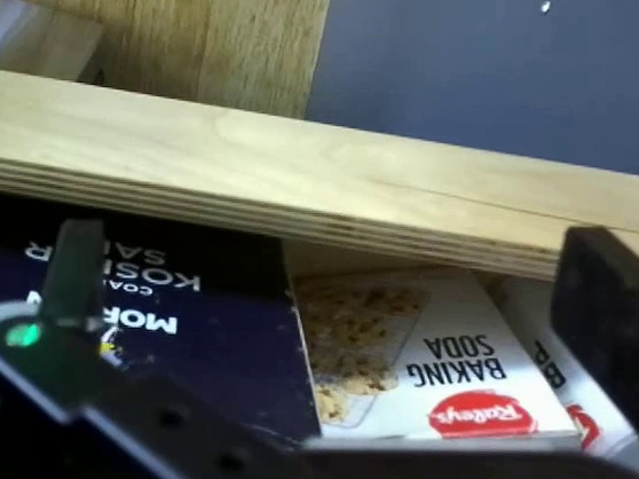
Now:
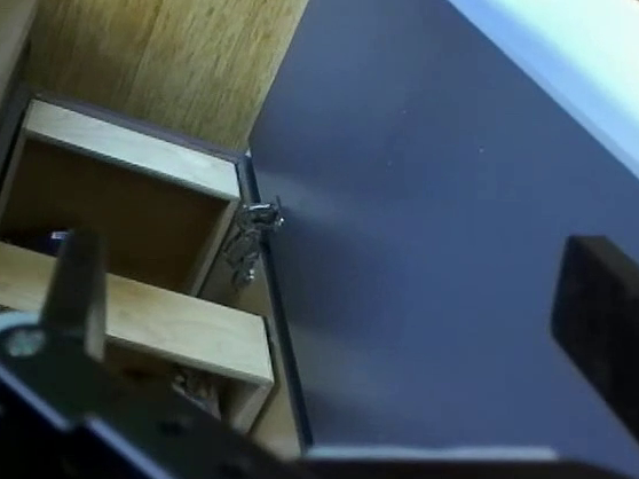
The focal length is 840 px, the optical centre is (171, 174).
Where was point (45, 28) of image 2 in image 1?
[114, 58]
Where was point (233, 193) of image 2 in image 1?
hidden
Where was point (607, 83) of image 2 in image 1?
out of view
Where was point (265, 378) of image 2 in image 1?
hidden
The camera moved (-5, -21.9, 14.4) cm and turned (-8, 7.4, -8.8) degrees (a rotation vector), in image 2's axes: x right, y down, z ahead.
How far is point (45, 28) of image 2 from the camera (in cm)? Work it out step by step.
In image 1: (114, 58)
Lens distortion: small
Without the rotation = (114, 58) rotated by (8, -7.4, 8.8) degrees = (29, -84)
Shift in y = -84 - 28 = -112 px
Pixels from centre = -84 - 174 = -258 px
Depth = (focal length * move down - pixels from centre * move ahead) / shift = (840 * (-21.9) - (-258) * 14.4) / (-112) = (-18396 - (-3715.2)) / (-112) = -14680.8 / (-112) = 131.1 cm
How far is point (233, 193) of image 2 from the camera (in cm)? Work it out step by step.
In image 1: hidden, so can't triangulate
Estimated depth ≈ 121.0 cm
